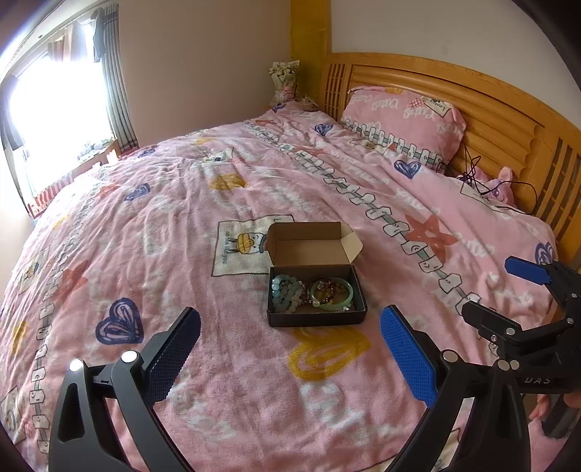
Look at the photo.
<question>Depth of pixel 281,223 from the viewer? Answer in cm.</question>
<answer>About 48.2 centimeters from the camera.</answer>
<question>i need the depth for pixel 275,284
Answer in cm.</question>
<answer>I'd say 35.7 centimeters.</answer>
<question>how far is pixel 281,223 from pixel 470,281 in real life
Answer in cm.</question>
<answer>Straight line: 45.2 centimeters.</answer>
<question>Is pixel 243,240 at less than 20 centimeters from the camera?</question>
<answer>no</answer>
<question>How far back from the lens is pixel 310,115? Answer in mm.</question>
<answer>The camera is 1155 millimeters from pixel 310,115.</answer>
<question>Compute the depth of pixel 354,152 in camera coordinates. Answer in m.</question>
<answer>Roughly 0.821 meters.</answer>
